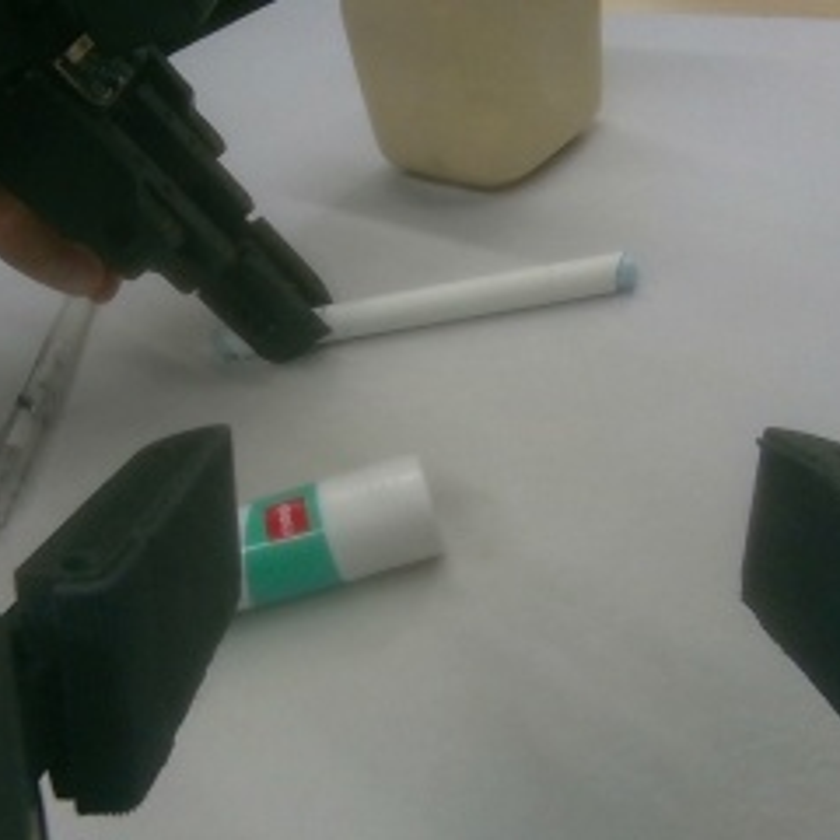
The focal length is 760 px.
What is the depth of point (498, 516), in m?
0.198
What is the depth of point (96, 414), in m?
0.264
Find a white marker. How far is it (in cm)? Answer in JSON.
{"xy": [600, 274], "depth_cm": 25.2}
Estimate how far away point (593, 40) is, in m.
0.309
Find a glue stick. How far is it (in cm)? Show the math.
Position in the image: (348, 526)
Endpoints: (315, 485), (344, 582)
Apparent size = √((344 - 315)² + (582 - 485)²) = 101 px
Real size ≈ 2.4 cm
Depth = focal length × real size / apparent size = 760 × 2.4 / 101 = 18.1 cm
